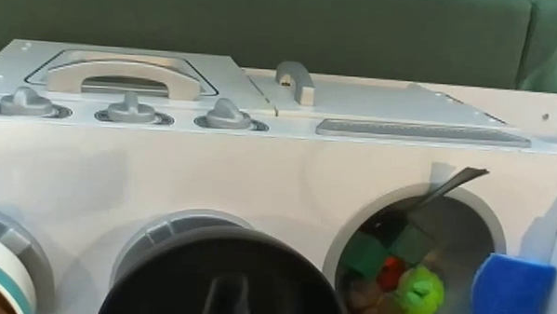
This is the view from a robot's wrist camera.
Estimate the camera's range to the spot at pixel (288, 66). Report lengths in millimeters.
about 693 mm

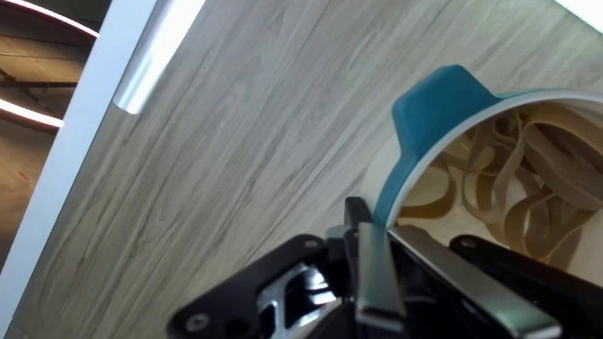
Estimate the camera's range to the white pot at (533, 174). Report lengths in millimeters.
about 155 mm

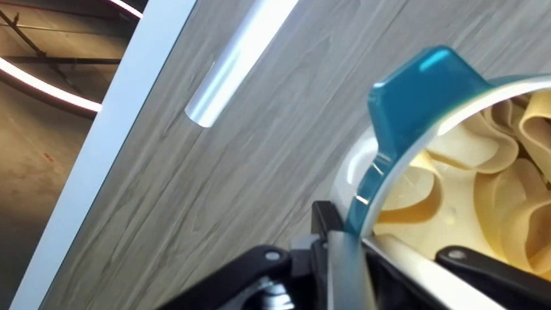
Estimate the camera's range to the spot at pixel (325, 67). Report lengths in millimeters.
about 709 mm

